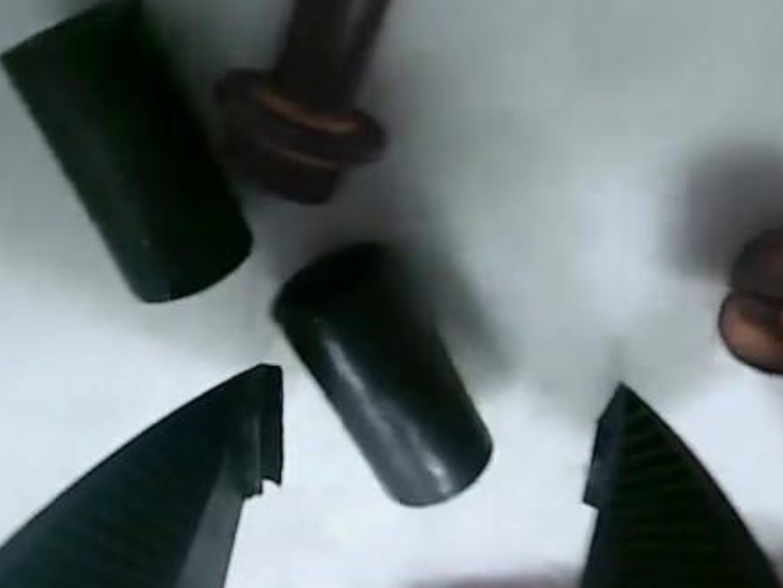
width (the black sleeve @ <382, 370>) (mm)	19
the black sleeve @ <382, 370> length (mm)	39
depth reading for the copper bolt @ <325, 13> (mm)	93
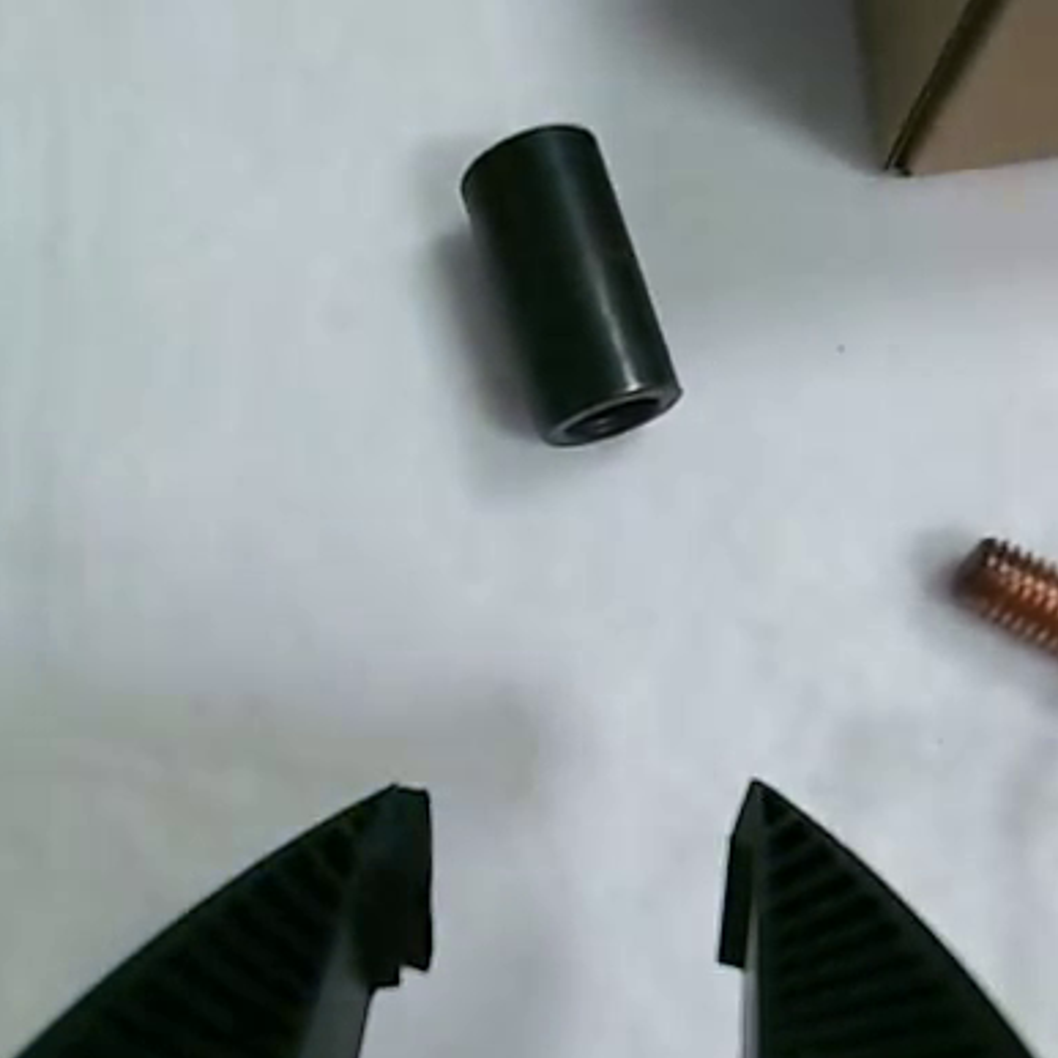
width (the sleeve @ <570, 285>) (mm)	18
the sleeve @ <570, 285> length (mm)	39
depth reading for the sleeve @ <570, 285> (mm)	153
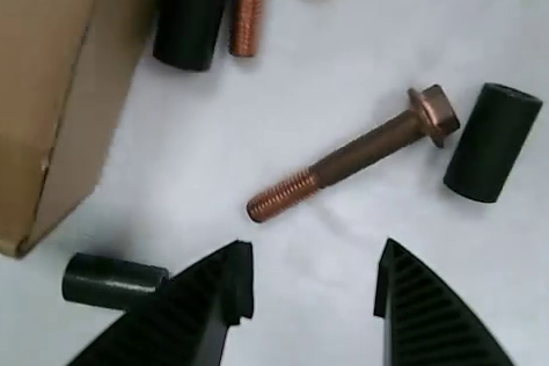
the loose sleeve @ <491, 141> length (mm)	37
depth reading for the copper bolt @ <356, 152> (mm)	177
